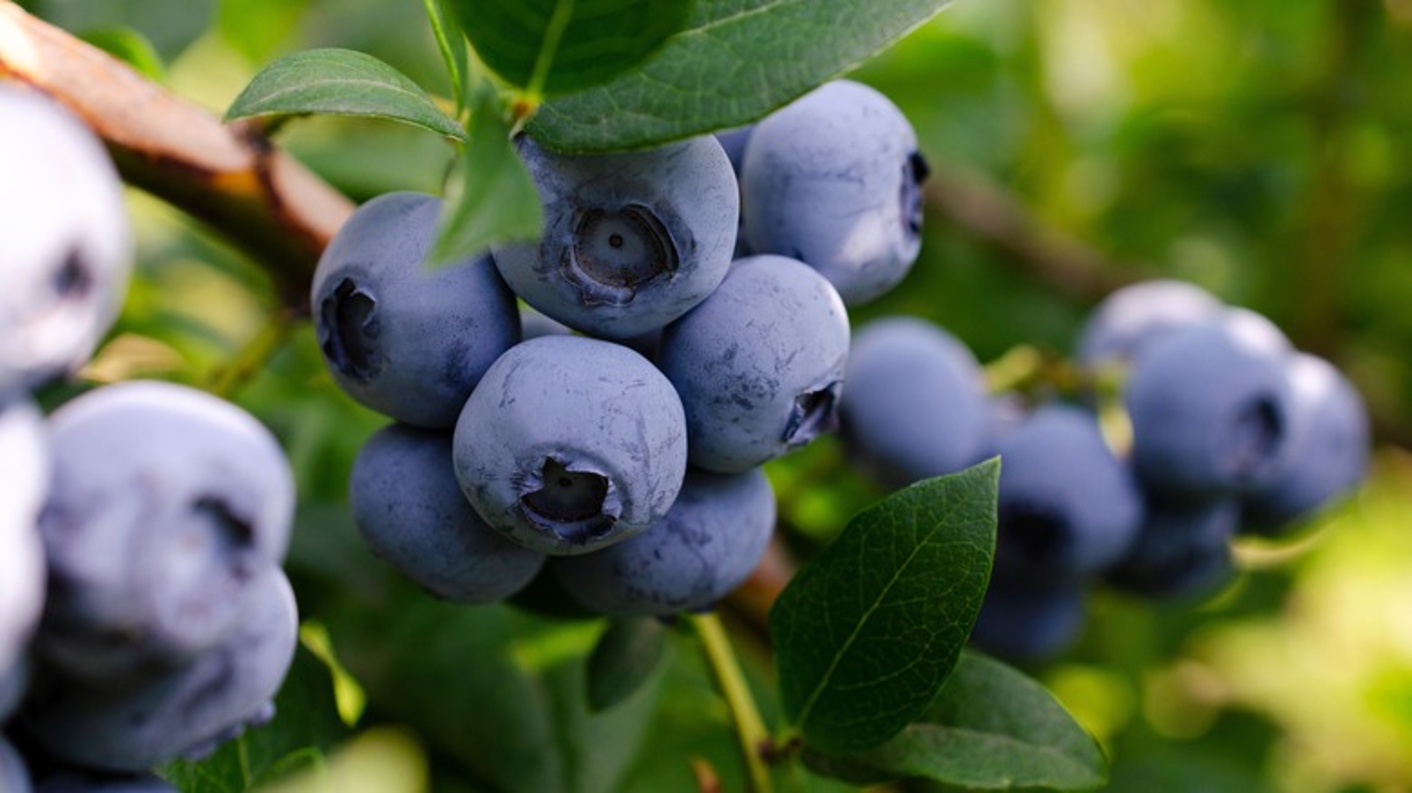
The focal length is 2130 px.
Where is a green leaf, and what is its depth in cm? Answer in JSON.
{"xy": [886, 612], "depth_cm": 15.4}
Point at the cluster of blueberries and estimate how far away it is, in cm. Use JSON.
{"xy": [616, 353], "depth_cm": 13.8}
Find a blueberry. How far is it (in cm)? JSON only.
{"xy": [156, 524], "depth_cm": 11.2}
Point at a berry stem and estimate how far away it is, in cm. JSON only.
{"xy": [250, 357], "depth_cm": 17.0}
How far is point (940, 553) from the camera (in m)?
0.148
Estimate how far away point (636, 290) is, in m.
0.139
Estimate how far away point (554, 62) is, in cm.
13.2
